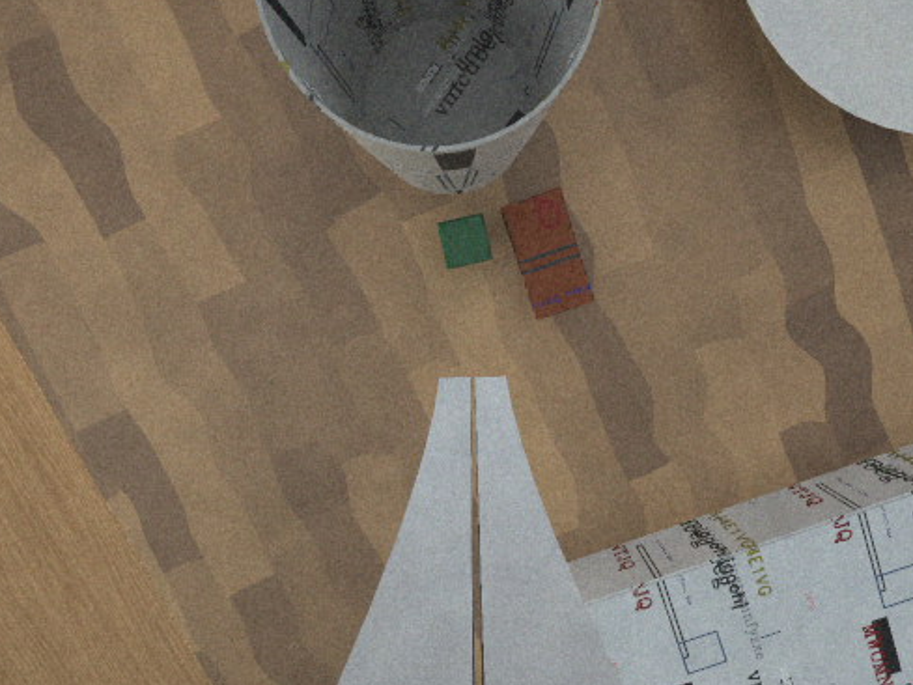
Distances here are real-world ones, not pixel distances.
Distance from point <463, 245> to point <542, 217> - 0.037 m
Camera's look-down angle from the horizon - 81 degrees
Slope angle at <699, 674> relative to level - 0 degrees
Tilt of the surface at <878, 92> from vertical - 59 degrees
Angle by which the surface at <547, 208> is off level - 0 degrees
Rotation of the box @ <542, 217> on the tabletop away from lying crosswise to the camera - 71 degrees
